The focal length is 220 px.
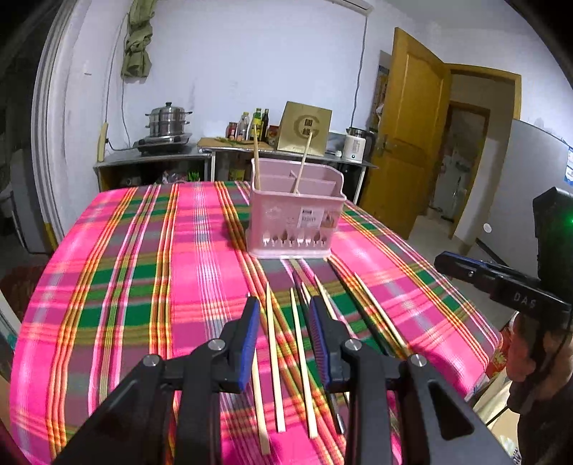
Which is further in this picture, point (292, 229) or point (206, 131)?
point (206, 131)

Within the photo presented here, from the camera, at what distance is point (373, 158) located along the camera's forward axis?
4.753ft

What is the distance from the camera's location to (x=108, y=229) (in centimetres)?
34.7

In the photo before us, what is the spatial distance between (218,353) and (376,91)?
7.176 ft

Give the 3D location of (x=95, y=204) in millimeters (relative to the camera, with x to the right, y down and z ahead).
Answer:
(-502, -110, 423)

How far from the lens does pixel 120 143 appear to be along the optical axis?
1118 mm

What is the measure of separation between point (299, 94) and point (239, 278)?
5.407ft

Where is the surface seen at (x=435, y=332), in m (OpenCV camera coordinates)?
(0.229, 0.131, 0.255)

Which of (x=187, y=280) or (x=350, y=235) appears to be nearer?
(x=187, y=280)

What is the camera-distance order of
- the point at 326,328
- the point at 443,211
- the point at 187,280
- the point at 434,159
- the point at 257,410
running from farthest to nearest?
the point at 443,211 > the point at 434,159 > the point at 187,280 > the point at 257,410 > the point at 326,328

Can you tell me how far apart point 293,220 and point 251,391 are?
0.242 meters

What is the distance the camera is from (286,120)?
1.134 metres

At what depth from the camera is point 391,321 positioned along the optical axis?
0.886ft

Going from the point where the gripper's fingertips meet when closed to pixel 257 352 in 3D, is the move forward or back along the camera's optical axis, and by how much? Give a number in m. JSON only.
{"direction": "forward", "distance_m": 0.083}

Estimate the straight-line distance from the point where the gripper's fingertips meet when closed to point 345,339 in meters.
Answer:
0.055

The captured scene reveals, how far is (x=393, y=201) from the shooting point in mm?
1751

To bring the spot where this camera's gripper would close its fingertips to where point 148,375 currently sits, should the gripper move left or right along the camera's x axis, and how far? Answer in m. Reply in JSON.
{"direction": "left", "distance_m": 0.047}

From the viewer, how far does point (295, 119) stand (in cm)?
112.4

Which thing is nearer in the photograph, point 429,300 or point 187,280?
point 187,280

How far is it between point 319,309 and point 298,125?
4.193ft

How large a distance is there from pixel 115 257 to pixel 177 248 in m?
0.114

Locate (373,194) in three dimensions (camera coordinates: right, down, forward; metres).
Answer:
(0.718, -0.414, 1.625)

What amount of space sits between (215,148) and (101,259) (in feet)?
3.167

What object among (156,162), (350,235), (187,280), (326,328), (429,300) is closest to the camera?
(326,328)

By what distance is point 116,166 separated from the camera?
103.7 centimetres

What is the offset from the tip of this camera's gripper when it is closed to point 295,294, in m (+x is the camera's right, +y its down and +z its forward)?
(0.017, 0.032, 0.166)

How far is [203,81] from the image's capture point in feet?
3.847
